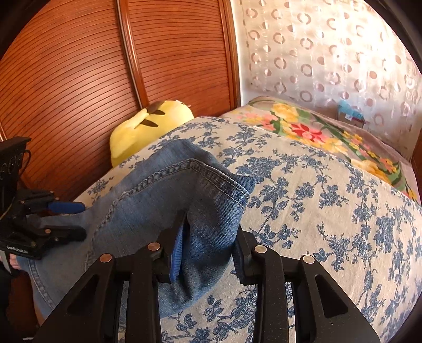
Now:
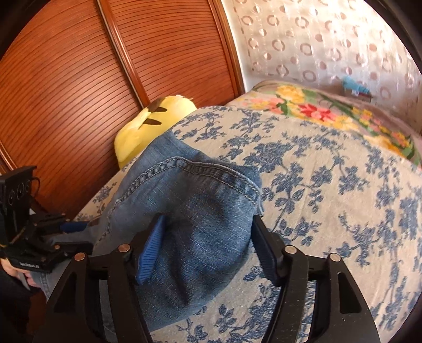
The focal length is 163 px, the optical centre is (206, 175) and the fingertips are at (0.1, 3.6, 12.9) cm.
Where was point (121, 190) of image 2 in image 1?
[129, 184]
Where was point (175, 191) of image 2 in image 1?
[187, 190]
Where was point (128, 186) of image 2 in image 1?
[139, 182]
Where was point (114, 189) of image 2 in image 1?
[110, 182]
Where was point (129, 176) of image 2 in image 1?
[140, 172]
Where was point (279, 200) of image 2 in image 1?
[266, 208]
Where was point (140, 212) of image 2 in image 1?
[151, 207]
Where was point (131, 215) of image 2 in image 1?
[140, 209]
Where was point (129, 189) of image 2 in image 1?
[140, 184]
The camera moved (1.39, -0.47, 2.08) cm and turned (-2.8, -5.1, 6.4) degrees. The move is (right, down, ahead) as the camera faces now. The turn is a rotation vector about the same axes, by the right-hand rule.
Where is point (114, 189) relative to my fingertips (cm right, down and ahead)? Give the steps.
Match in image 1: (110, 182)
Lens distortion: large, but it mostly cancels out here
Corrected for the turn = (110, 182) rotated by (2.8, 5.1, -6.4) degrees = (130, 183)
Shift in x = 130 - 114 = 16 px
Pixels from centre = 130 - 206 = -76 px
Depth = (focal length * move right - pixels from centre * move ahead) / shift = (163 * 1.39 - (-76) * 2.08) / 16 = (226.57 - (-158.08)) / 16 = 384.65 / 16 = 24.0 cm
Right of the camera ~ -15.3 cm
Down from the camera ~ 2.3 cm
Offset = (right, down, depth) - fingertips = (-15.3, 2.3, 24.0) - (0.1, 3.6, 12.9) = (-15.4, -1.3, 11.1) cm
Would the fingertips close on that exact spot? no
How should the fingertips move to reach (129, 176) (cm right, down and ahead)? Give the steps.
Match in image 1: (140, 172)
Lens distortion: too large to triangulate
Depth by eye ~ 14.7 cm
Right of the camera ~ -7.6 cm
Down from the camera ~ 0.2 cm
Offset = (right, down, depth) - fingertips = (-7.6, 0.2, 14.7) - (0.1, 3.6, 12.9) = (-7.7, -3.4, 1.8) cm
Would the fingertips close on that exact spot? no
